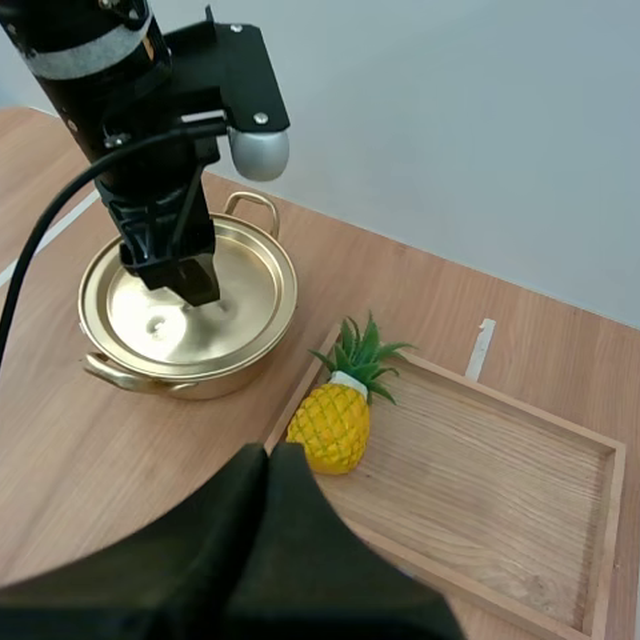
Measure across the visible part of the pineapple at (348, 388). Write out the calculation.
Real size: about 12.6 cm
Edges: (322, 473), (371, 318)
Size in pixels = sqrt((371 - 322)^2 + (473 - 318)^2) = 163 px
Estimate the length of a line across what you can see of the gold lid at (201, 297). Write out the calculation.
Real size: about 16.6 cm
Edges: (84, 327), (295, 275)
Size in pixels = sqrt((295 - 84)^2 + (327 - 275)^2) = 217 px
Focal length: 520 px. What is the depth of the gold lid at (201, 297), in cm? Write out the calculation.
Depth = focal length * real size / size in pixels = 520 * 16.6 / 217 = 39.8 cm
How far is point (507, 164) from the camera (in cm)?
43.7
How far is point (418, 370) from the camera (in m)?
0.446
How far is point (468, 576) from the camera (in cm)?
36.1
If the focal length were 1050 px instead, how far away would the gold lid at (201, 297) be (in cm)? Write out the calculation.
Depth = focal length * real size / size in pixels = 1050 * 16.6 / 217 = 80.3 cm
